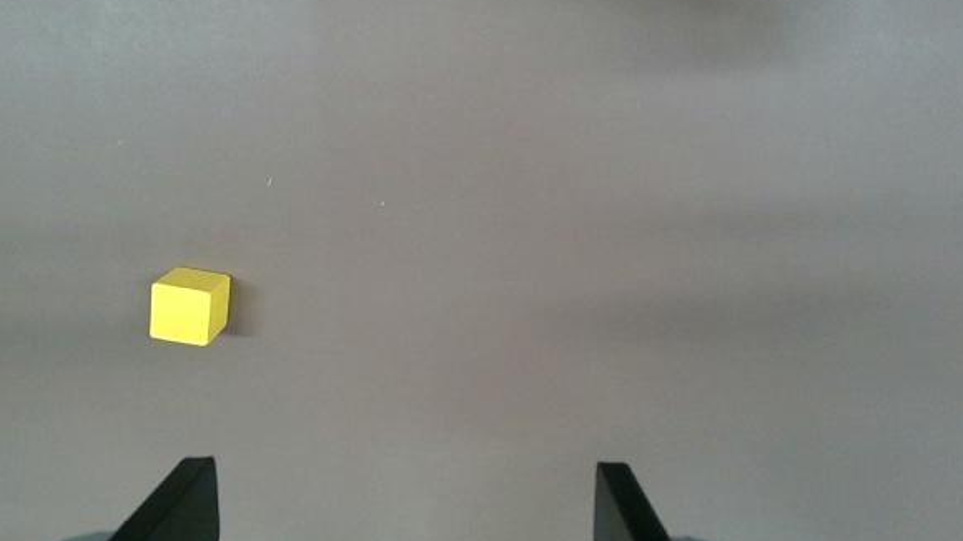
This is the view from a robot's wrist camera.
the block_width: 6.5 centimeters
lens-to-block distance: 53.0 centimeters
